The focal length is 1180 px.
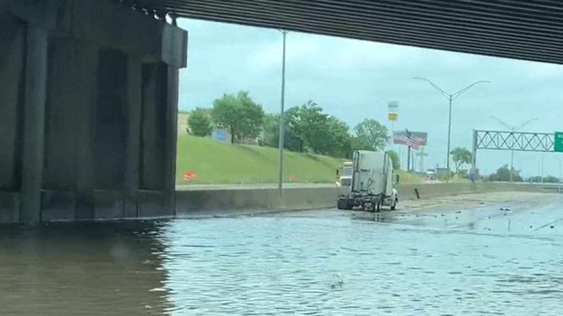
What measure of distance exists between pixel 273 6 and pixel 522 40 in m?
10.5

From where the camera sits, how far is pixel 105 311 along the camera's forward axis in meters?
14.6

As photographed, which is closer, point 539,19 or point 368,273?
point 368,273

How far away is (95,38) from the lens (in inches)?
1624

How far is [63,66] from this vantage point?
40.9 m

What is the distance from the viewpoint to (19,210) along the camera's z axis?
122 feet

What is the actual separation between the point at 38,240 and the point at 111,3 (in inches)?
602

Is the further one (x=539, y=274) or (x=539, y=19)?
(x=539, y=19)

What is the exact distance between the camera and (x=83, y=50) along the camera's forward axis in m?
41.7

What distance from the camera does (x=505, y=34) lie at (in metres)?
43.3

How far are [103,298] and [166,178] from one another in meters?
31.9

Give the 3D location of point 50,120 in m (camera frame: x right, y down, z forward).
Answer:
(-7.91, -1.30, 41.05)

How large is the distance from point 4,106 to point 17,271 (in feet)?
59.3

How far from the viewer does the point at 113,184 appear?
4470cm

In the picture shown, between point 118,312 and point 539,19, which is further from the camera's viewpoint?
point 539,19

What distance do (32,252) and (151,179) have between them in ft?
76.7

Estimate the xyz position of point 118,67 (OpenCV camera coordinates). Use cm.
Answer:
(-613, -342, 4492)

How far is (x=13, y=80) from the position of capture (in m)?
37.2

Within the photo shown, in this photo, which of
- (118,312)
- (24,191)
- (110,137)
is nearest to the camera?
(118,312)

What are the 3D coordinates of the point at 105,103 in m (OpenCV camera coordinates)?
(-6.61, -2.06, 45.10)

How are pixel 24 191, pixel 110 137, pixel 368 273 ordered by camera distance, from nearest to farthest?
pixel 368 273
pixel 24 191
pixel 110 137

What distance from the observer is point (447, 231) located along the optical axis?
3731 centimetres

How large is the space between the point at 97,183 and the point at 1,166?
7562 millimetres
